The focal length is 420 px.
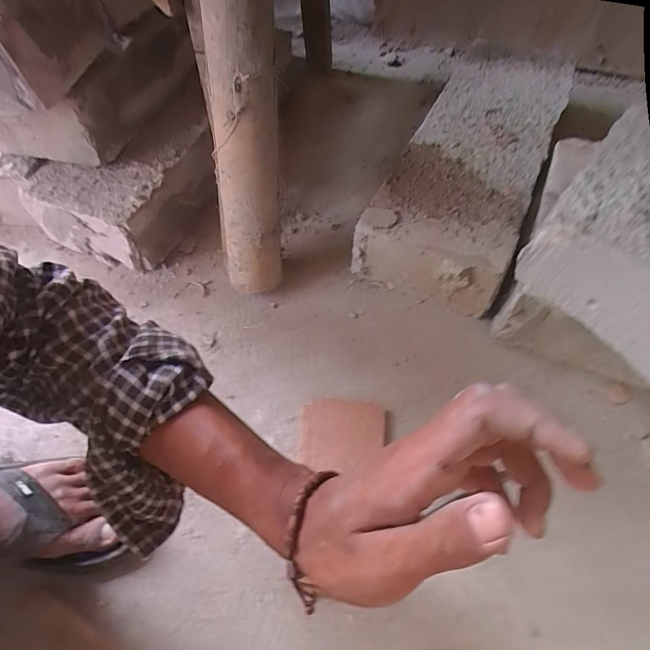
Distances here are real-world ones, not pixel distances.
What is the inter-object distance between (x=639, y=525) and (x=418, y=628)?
26.6 cm

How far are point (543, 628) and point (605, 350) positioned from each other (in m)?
0.319

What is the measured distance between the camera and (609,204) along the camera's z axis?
423mm

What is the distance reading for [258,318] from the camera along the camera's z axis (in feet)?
1.998

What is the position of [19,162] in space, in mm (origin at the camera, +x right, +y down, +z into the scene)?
(-477, -253, 659)

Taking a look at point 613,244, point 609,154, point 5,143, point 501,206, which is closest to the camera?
point 613,244

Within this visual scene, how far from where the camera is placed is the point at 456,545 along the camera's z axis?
0.550 feet

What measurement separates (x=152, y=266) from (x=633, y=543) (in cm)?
71.1

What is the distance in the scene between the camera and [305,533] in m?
0.211

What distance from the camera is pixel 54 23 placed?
0.506 metres

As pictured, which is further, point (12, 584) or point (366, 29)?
point (366, 29)

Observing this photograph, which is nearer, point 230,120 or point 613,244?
point 613,244

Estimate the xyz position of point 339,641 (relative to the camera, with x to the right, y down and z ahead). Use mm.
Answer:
(14, 303, 405)

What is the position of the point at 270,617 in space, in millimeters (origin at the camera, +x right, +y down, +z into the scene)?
(-54, 289, 417)

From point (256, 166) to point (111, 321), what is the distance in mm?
298

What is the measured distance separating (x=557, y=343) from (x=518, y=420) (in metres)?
0.427

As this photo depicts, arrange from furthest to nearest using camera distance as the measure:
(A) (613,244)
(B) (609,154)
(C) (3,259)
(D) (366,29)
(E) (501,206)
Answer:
(D) (366,29) > (E) (501,206) > (B) (609,154) > (A) (613,244) > (C) (3,259)

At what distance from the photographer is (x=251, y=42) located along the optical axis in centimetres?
44.2

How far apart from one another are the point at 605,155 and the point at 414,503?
47.6cm

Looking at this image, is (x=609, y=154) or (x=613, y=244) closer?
(x=613, y=244)

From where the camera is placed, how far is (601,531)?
0.452 m

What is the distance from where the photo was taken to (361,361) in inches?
22.43

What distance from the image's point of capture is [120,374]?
0.252 m
